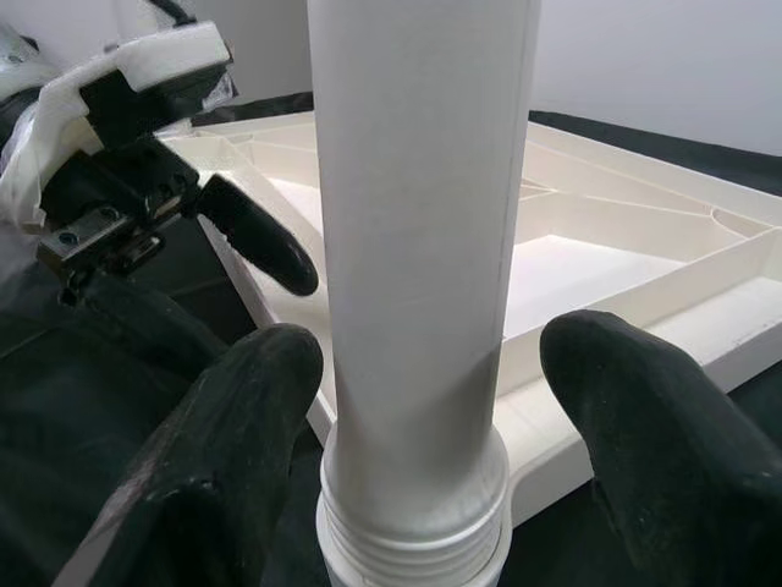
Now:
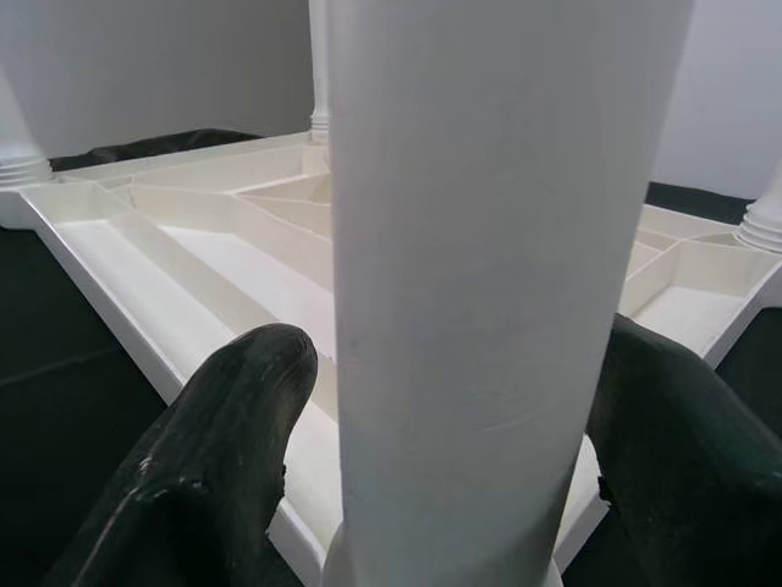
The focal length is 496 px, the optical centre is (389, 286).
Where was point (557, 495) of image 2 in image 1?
on the gripper
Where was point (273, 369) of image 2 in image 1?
on the gripper
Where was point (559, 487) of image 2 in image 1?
on the gripper
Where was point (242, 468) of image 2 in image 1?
on the gripper
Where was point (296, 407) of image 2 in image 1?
on the gripper
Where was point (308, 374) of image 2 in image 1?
on the gripper
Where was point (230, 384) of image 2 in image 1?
on the gripper
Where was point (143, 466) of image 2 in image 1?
on the gripper
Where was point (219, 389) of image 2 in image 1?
on the gripper
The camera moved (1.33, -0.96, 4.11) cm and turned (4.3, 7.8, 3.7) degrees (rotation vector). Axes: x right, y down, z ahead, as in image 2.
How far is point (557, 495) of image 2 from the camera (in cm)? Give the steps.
Match in image 1: it moves with the camera, so can't triangulate
Depth ≈ 7.1 cm
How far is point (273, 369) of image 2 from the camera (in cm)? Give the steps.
Match in image 1: it moves with the camera, so can't triangulate
Depth ≈ 7.6 cm
